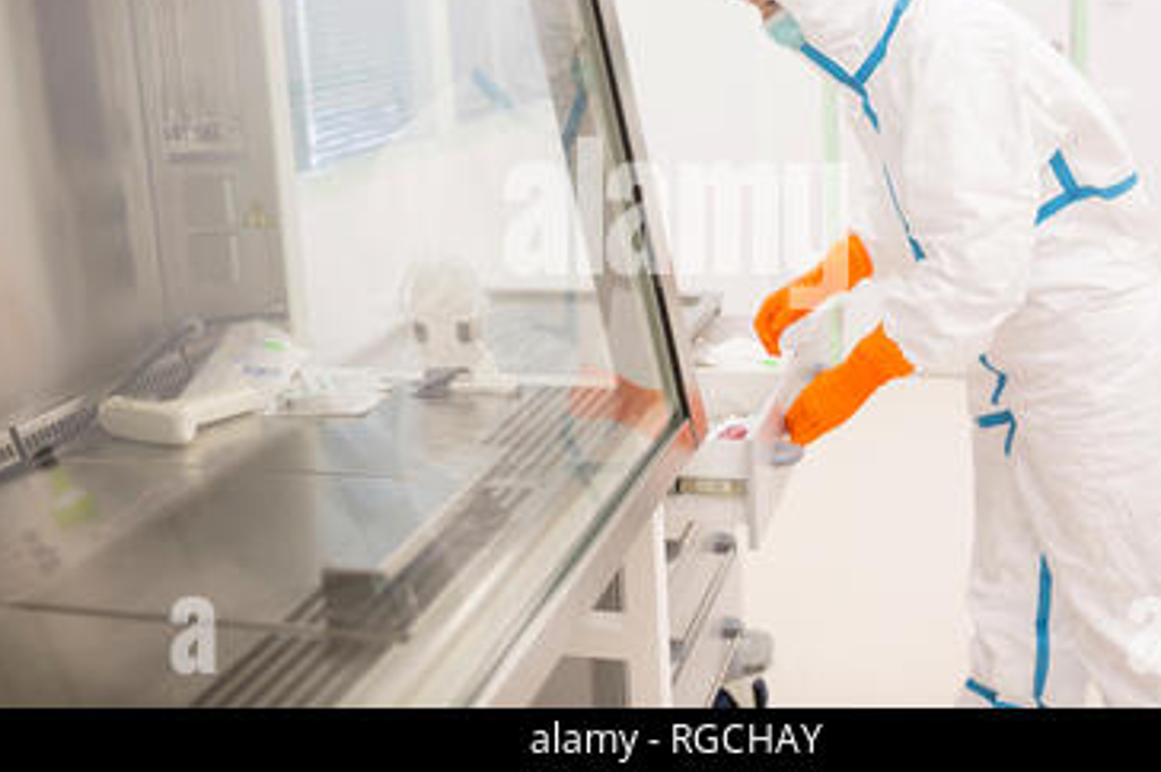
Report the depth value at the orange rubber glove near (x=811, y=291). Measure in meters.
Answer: 3.10
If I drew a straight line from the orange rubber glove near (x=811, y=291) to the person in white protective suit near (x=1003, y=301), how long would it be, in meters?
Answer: 0.48
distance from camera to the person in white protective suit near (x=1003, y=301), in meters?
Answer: 2.68
